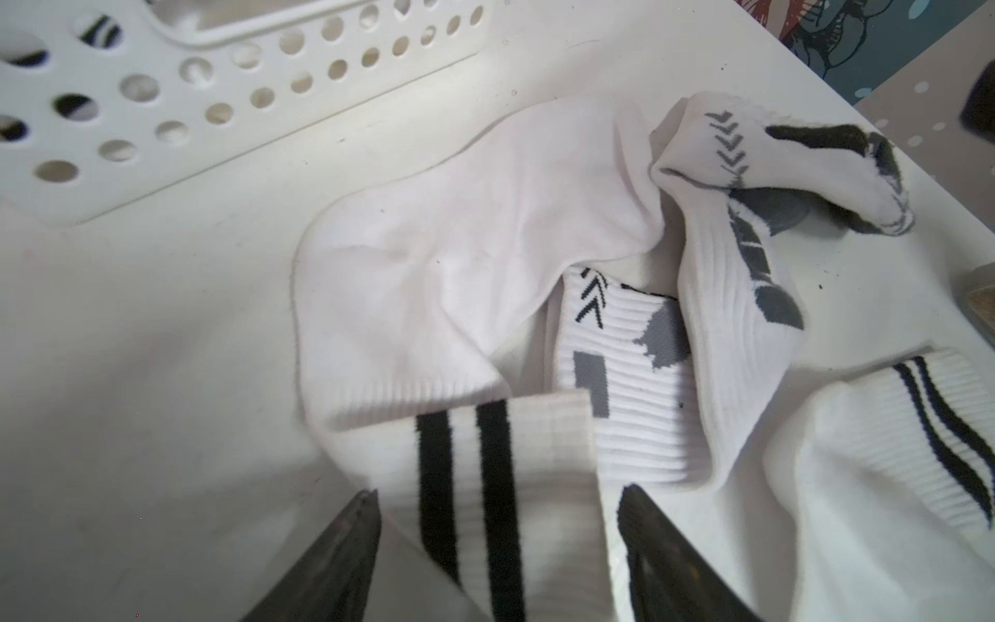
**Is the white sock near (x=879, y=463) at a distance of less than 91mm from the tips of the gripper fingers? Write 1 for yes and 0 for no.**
0

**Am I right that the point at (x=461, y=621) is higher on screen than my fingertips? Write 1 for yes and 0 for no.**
0

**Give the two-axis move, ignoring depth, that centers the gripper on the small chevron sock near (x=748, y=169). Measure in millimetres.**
right: 120 and up: 66

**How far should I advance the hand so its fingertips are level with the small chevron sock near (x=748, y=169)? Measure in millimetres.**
112

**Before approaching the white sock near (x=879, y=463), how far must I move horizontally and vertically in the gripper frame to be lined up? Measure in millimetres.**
right: 166 and down: 37

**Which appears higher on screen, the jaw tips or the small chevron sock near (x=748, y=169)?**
the small chevron sock near (x=748, y=169)

